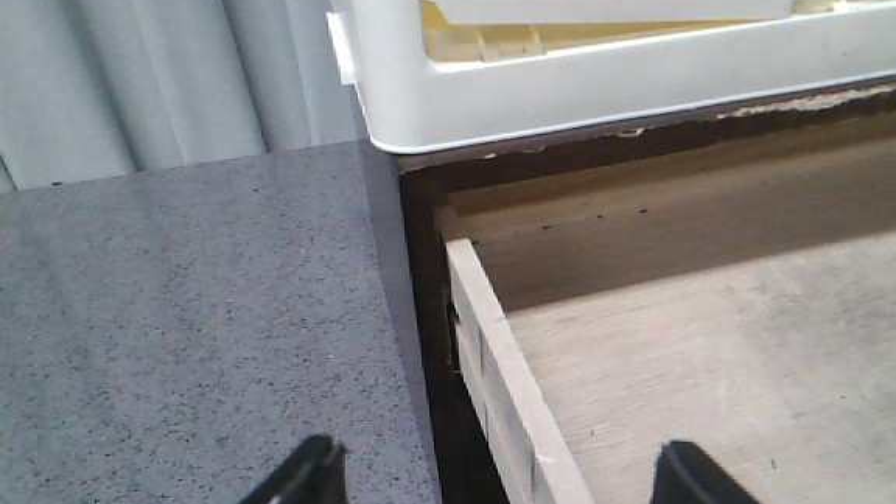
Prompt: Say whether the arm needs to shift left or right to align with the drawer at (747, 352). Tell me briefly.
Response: Should be right.

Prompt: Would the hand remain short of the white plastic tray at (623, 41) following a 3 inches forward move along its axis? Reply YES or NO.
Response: YES

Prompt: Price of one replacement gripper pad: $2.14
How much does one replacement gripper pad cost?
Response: $2.14

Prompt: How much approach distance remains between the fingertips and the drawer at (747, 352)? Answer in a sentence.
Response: I'd say 6.9 inches.

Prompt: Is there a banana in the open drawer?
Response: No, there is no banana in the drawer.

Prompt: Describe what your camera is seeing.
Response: An open, empty-looking wooden drawer in a dark cabinet, with a white plastic item on top, a speckled grey surface to the left and a pale grey curtain behind.

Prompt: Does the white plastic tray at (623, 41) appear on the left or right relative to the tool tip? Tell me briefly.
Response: Right, no doubt.

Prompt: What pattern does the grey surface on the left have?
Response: Fine dark speckles

